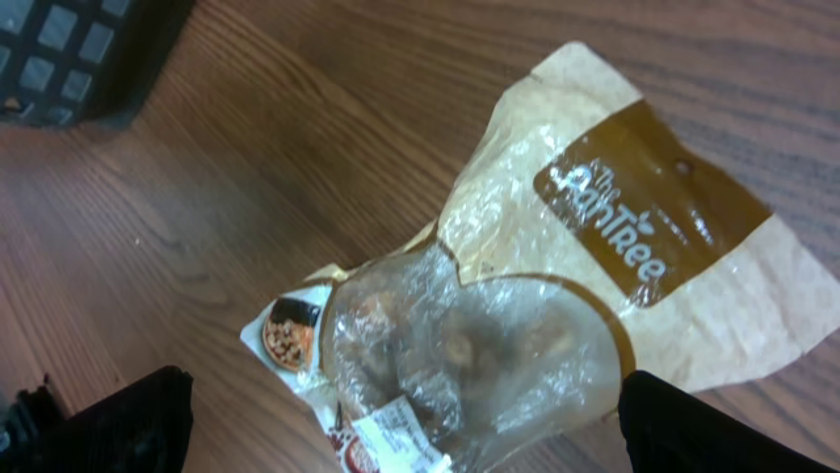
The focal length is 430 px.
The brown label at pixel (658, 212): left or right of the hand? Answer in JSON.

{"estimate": "right"}

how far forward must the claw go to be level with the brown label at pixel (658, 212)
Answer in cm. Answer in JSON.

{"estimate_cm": 8.2}

